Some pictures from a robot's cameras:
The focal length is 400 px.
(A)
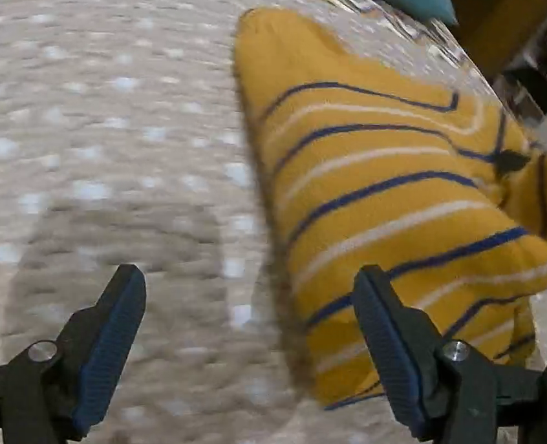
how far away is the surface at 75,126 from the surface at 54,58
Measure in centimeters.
6.9 centimeters
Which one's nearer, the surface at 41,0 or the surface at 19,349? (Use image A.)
the surface at 19,349
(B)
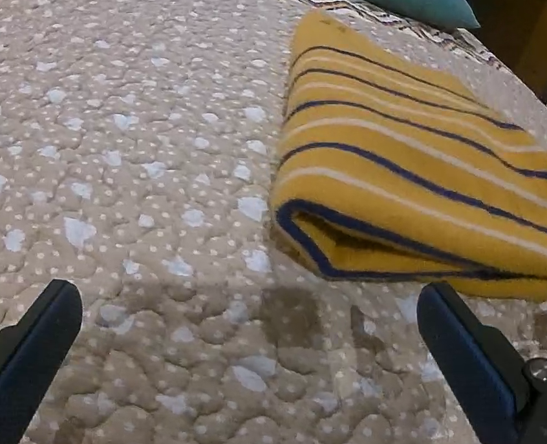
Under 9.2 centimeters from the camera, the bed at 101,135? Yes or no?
no
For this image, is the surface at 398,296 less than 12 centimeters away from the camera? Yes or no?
no
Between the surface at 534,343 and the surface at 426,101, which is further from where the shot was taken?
the surface at 426,101
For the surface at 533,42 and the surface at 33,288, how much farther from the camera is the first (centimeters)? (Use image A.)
168.5 centimeters
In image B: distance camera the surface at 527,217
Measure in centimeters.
20.9 centimeters
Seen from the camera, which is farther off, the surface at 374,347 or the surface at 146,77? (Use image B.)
the surface at 146,77
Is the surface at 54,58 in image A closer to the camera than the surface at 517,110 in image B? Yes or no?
yes
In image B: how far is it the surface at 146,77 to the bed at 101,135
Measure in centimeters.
8.9 centimeters
